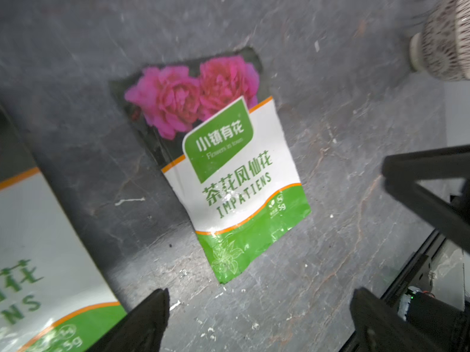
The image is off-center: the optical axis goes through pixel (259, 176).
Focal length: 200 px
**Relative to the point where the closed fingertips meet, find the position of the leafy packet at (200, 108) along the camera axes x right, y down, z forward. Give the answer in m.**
[-0.040, -0.097, 0.041]

